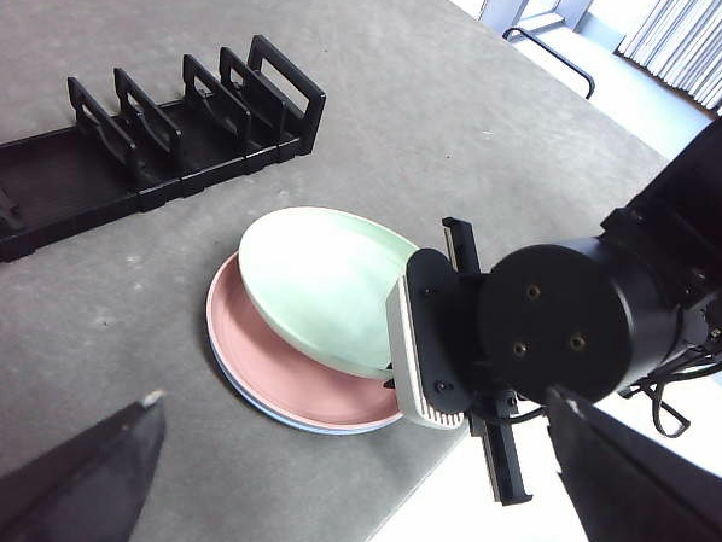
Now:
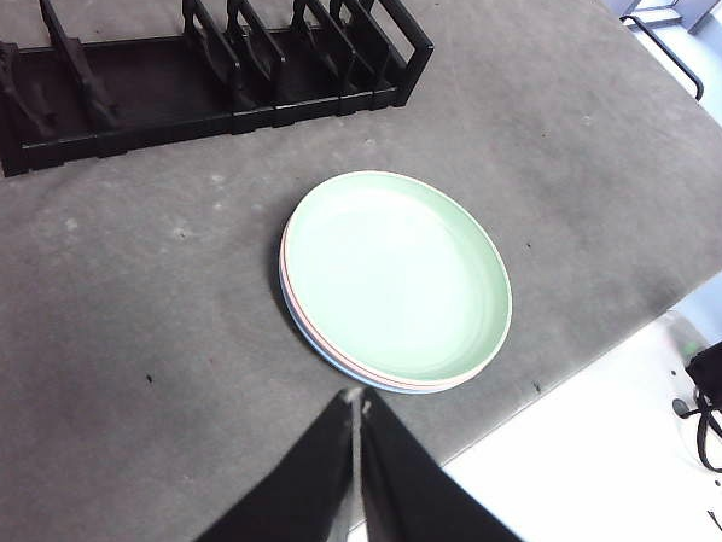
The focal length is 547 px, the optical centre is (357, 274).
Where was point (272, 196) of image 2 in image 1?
[193, 265]
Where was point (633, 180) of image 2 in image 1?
[538, 182]
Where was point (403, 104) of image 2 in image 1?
[309, 151]
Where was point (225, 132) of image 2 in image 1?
[134, 211]
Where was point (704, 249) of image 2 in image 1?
hidden
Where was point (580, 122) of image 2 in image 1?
[479, 138]
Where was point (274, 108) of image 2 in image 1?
[180, 179]
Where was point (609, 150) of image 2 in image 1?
[511, 159]
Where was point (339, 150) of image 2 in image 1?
[254, 207]
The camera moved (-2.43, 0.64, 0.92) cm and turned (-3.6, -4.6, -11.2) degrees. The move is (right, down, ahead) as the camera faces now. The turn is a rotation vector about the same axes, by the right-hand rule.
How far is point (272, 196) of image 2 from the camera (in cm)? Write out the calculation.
In image 1: (193, 265)
Lens distortion: small
Corrected for the turn = (193, 265) rotated by (3.6, 4.6, 11.2) degrees = (247, 204)
Disparity in x = 247 − 272 = -25 px
Pixels from centre = 247 − 357 = -110 px
Depth = (focal length × move right − pixels from centre × move ahead) ÷ disparity = (547 × (-2.43) − (-110) × 0.92) ÷ (-25) = (-1329.21 − (-101.2)) ÷ (-25) = -1228.01 ÷ (-25) = 49.1 cm
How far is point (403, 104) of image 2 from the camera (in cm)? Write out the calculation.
In image 1: (309, 151)
Lens distortion: small
Corrected for the turn = (309, 151) rotated by (3.6, 4.6, 11.2) degrees = (381, 112)
Disparity in x = 381 − 403 = -22 px
Pixels from centre = 381 − 357 = 24 px
Depth = (focal length × move right − pixels from centre × move ahead) ÷ disparity = (547 × (-2.43) − 24 × 0.92) ÷ (-22) = (-1329.21 − 22.08) ÷ (-22) = -1351.29 ÷ (-22) = 61.4 cm
